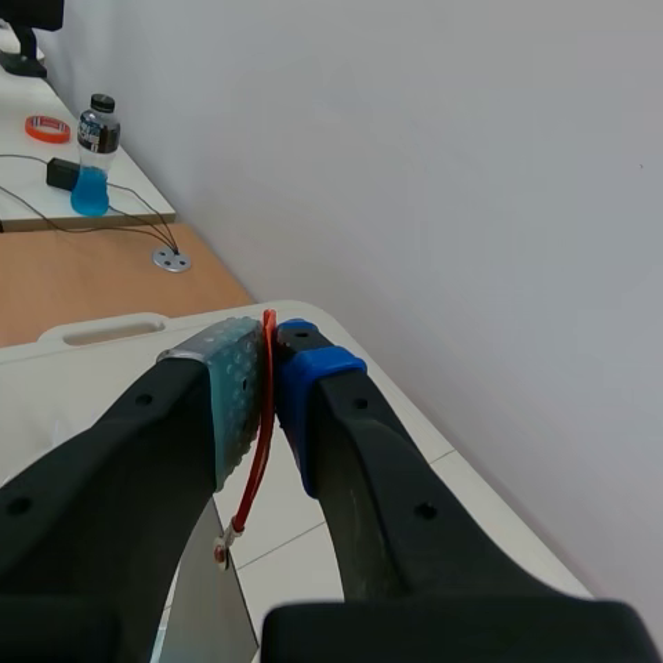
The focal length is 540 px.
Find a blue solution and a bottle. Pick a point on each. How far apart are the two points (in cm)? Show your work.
Blue solution: pixel (89, 199), depth ~ 102.2 cm
Bottle: pixel (98, 125), depth ~ 92.6 cm
Difference across the image ~ 12.1 cm
Depth difference = 102.2 - 92.6 = 9.6 cm
Straight-line distance = sqrt(difference across the image**2 + depth difference**2) = sqrt(12.1**2 + 9.6**2) = 15.4 cm
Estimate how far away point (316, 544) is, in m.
0.453
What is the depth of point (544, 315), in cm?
63.0
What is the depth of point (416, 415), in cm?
61.7
